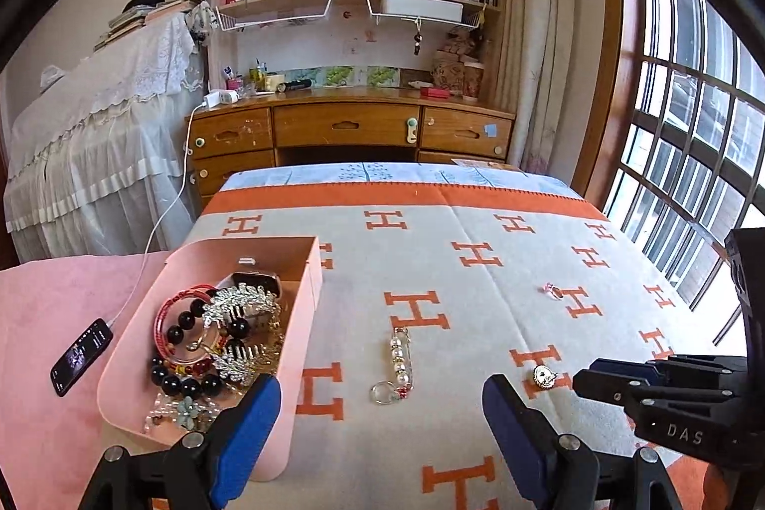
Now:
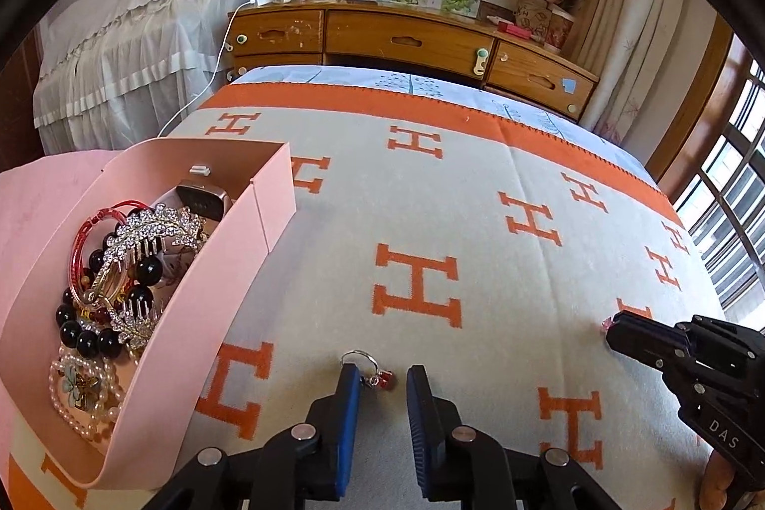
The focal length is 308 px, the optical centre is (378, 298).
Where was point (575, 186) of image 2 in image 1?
[506, 221]
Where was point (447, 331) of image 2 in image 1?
[443, 332]
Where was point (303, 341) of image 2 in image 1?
[357, 356]
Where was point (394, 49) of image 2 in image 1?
[336, 135]
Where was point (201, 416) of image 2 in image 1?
[301, 416]
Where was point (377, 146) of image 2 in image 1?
[360, 229]
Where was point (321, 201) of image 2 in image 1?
[336, 273]
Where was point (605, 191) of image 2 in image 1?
[531, 217]
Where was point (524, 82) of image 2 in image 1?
[452, 139]
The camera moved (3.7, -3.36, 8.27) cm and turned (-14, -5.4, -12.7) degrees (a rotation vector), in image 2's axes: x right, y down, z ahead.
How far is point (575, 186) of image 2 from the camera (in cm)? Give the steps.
In image 1: (506, 221)
Lens distortion: too large to triangulate
Depth by eye: about 23.9 cm
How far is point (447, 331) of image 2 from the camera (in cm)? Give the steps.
In image 1: (443, 332)
Lens distortion: small
With the camera's turn undone = (443, 332) rotated by (14, 5.4, 12.7) degrees = (473, 274)
Disparity in y = 274 - 331 = -57 px
Pixels from centre = 274 - 298 = -24 px
Depth = (focal length * move down - pixels from centre * move ahead) / disparity = (308 * (-3.36) - (-24) * 8.27) / (-57) = (-1034.88 - (-198.48)) / (-57) = -836.4 / (-57) = 14.7 cm
